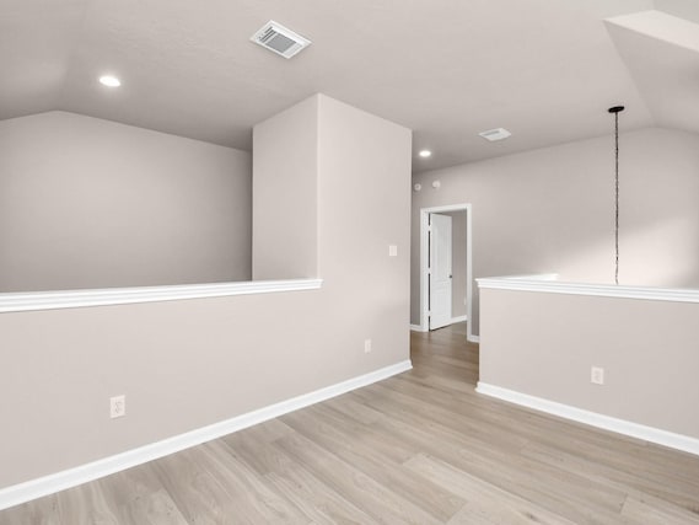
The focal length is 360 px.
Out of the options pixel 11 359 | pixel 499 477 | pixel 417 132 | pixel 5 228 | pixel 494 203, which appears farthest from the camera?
pixel 494 203

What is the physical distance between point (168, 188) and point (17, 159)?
1324 millimetres

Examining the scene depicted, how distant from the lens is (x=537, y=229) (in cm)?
481

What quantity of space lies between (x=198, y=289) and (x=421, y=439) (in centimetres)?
187

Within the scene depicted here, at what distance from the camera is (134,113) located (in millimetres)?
3427

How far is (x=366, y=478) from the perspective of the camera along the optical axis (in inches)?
81.2

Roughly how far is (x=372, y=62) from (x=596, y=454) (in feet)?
10.0

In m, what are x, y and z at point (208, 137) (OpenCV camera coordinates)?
(-1.69, -1.49, 4.18)

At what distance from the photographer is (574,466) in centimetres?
224

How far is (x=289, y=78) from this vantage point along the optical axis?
279cm

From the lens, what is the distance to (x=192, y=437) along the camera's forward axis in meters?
2.38

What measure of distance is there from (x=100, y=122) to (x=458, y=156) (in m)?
4.39

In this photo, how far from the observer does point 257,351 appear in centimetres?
276

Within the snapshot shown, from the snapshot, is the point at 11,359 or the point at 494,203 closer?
the point at 11,359

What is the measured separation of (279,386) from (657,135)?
4623 mm

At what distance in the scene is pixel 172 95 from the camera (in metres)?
3.03

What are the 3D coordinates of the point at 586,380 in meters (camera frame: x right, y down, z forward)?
(1.83, 0.91, 2.85)

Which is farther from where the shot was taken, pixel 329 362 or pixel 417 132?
pixel 417 132

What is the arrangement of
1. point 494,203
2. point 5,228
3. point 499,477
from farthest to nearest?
point 494,203, point 5,228, point 499,477

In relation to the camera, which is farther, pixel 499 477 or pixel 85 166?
pixel 85 166

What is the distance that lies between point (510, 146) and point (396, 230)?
2065 mm

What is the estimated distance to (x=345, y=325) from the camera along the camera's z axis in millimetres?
3419

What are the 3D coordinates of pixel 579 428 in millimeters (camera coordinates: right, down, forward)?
(1706, 1238, 2740)
